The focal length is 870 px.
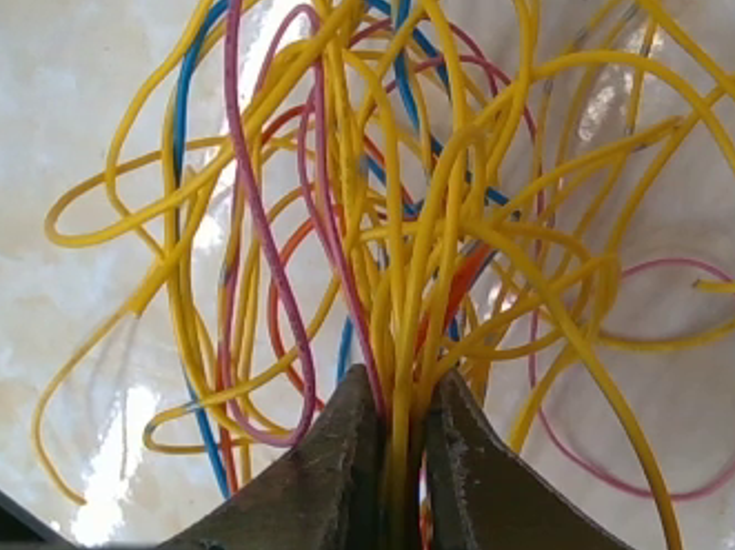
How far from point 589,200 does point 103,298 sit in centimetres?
13.6

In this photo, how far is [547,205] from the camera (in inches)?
7.39

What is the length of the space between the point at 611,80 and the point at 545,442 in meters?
0.084

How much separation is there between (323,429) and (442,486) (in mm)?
23

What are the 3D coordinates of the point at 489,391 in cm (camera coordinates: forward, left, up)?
(20.5, -2.9, -2.8)

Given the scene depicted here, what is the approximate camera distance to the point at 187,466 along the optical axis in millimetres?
246

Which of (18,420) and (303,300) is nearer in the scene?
(303,300)

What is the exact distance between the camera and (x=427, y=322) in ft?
0.428

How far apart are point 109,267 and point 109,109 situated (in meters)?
0.042

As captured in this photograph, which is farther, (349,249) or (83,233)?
(83,233)

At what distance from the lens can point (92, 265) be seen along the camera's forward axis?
0.244 meters

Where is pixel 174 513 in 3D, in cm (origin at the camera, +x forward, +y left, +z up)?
(25.2, 5.5, -6.8)

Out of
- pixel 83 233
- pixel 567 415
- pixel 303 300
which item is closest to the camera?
pixel 567 415

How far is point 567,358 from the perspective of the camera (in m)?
0.195

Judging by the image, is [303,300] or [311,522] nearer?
[311,522]

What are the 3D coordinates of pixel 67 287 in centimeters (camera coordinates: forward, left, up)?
(24.9, 8.3, -0.3)

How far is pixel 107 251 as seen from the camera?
241mm

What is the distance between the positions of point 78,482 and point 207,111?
12.0cm

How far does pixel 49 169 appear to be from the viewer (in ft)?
0.794

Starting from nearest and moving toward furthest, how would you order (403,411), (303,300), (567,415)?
(403,411) < (567,415) < (303,300)

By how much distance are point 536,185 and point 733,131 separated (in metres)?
0.042

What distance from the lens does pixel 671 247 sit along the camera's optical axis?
0.182m

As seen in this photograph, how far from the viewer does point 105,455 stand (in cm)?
25.7
